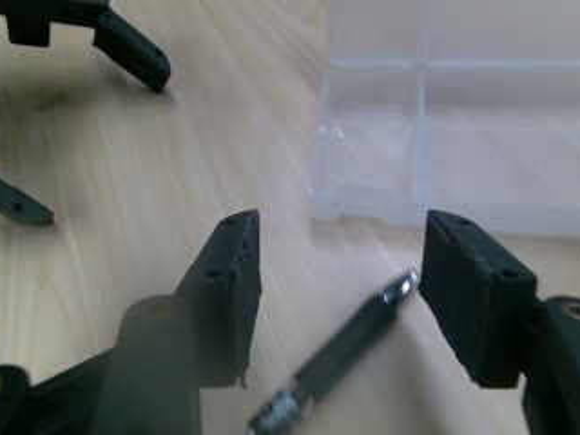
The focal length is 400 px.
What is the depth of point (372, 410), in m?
0.122
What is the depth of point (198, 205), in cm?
17.2
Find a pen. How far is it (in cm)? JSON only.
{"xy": [283, 412], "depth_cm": 11.6}
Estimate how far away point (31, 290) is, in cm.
15.9
